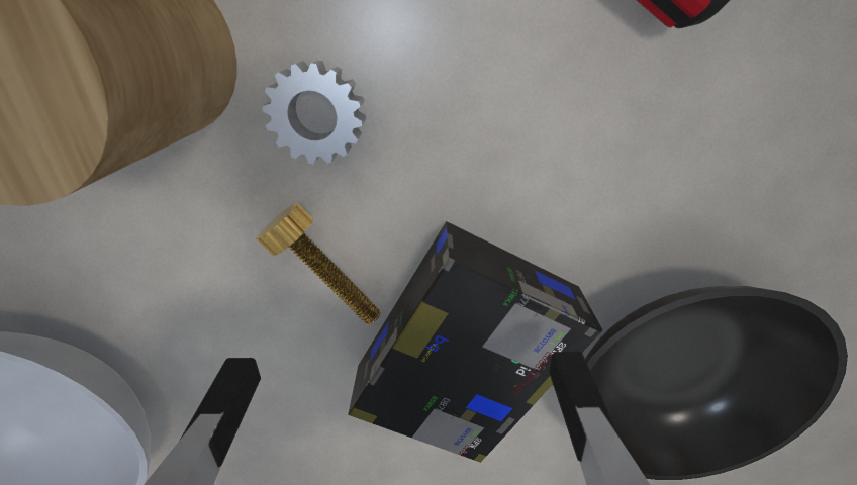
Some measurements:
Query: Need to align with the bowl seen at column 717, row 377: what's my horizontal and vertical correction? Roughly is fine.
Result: 136 millimetres to the right, 52 millimetres down.
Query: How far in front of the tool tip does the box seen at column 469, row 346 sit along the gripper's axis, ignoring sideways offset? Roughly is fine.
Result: 21 millimetres.
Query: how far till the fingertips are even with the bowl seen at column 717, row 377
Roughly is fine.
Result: 45 millimetres.
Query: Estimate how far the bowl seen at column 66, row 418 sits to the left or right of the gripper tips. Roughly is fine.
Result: 167 millimetres to the left.
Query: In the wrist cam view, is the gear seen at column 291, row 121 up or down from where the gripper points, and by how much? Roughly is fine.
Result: 61 millimetres up.
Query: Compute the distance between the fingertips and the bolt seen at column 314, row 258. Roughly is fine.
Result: 53 millimetres.
